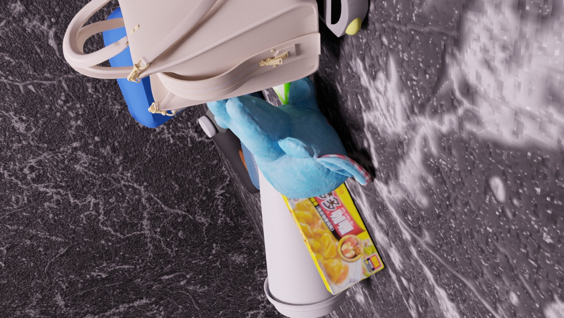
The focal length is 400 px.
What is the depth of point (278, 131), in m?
0.37
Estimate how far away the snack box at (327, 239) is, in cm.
50.8
